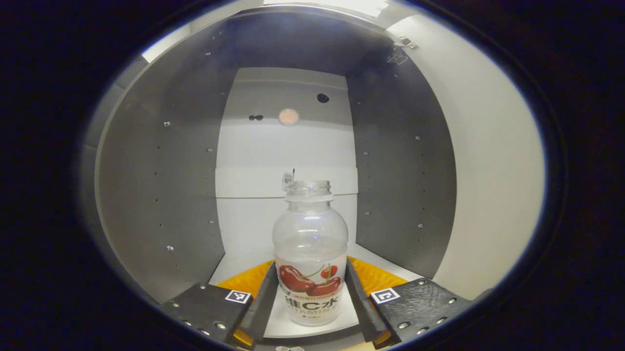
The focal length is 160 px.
I need to know: is the point at (424, 149) over 8 centimeters from the camera?
Answer: yes
I need to know: is the point at (340, 75) over 20 centimeters from the camera?
Answer: yes
I need to know: is the point at (234, 164) over 20 centimeters from the camera?
Answer: yes
I need to know: is the point at (433, 235) over 32 centimeters from the camera?
Answer: no
I need to know: is the point at (383, 185) over 19 centimeters from the camera?
Answer: yes
I need to know: is the point at (350, 98) over 20 centimeters from the camera?
Answer: yes
Could you tell me how far apart the point at (341, 191) and the point at (424, 149) really are? Roughly is fine.
Answer: Around 25 centimeters, point to point.
How far away from the viewer does the point at (341, 191) sit? Roughly is fine.
Answer: Around 40 centimeters.
